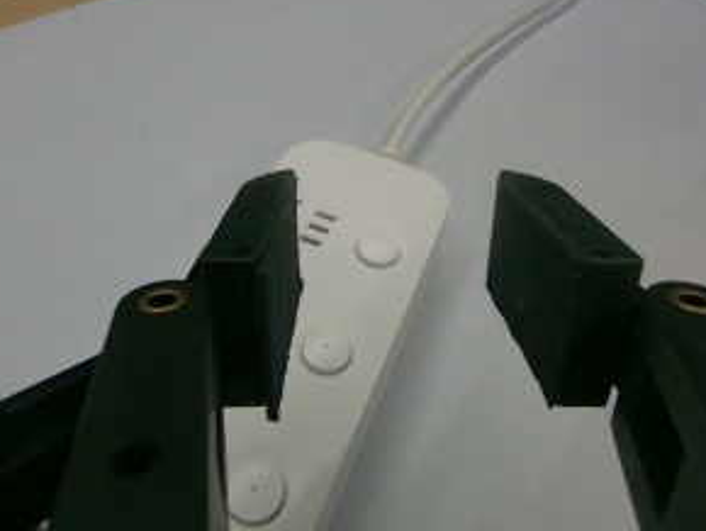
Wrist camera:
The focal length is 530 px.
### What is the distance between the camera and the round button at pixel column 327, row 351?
Roughly 15.5 cm

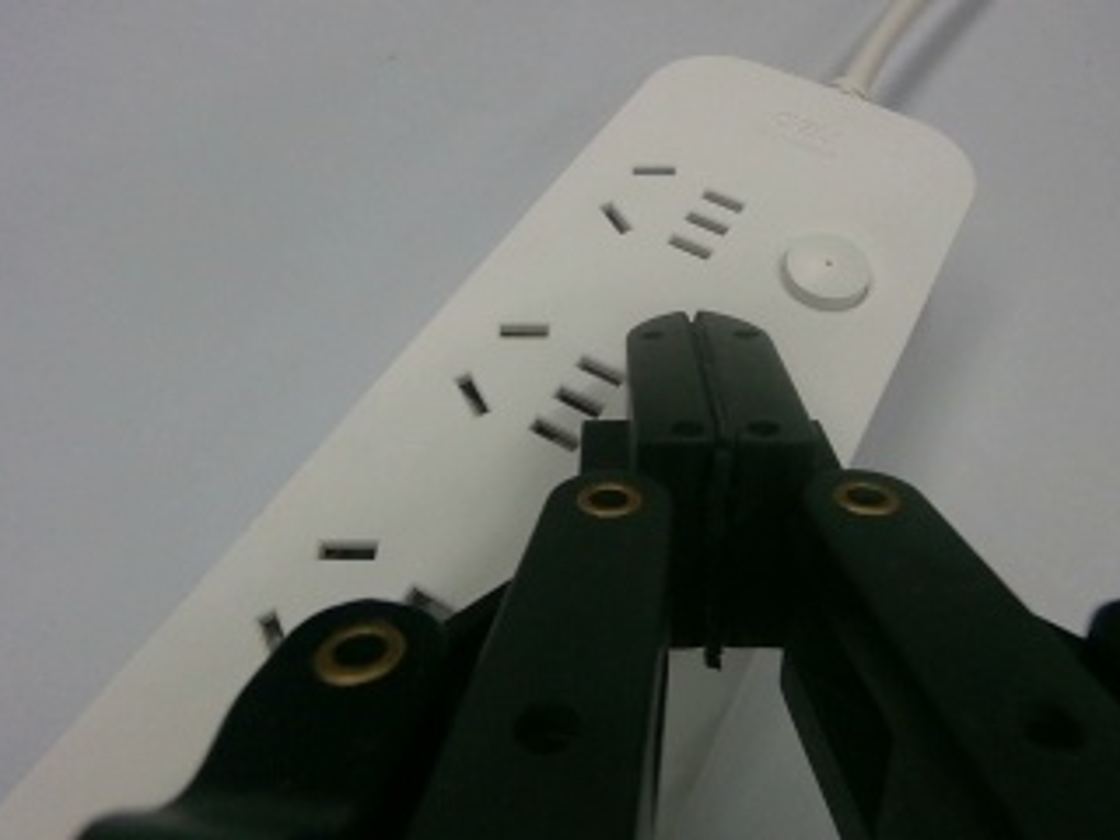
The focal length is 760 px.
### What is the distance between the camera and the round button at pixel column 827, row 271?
Roughly 12.7 cm

